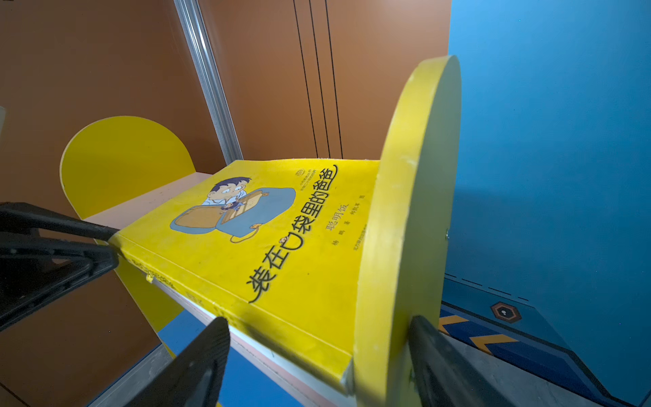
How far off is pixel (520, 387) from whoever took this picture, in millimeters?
429 millimeters
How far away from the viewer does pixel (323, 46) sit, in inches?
17.5 inches
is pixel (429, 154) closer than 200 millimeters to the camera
yes
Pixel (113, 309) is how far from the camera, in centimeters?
57.2 centimeters
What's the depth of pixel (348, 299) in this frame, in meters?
0.099 meters
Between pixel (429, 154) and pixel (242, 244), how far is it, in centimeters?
11.6 centimeters
